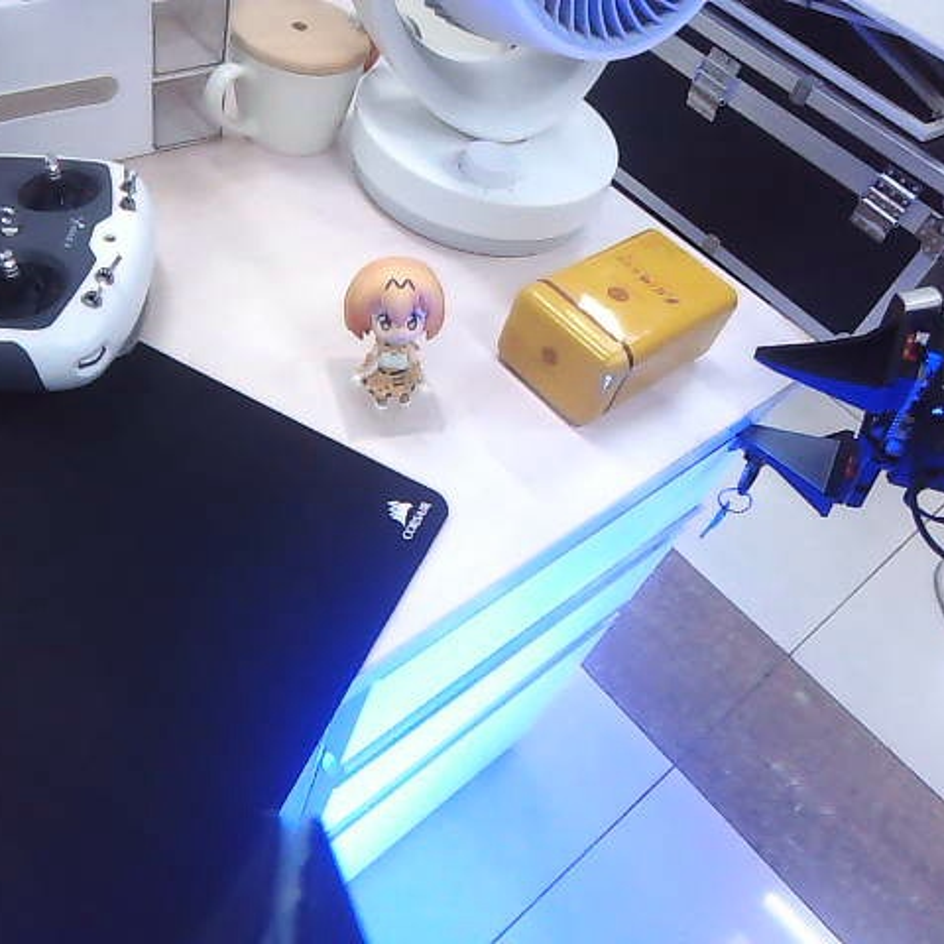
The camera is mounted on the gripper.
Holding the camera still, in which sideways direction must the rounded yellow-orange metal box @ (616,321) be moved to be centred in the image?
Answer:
Left
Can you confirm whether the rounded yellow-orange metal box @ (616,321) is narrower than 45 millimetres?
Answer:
No
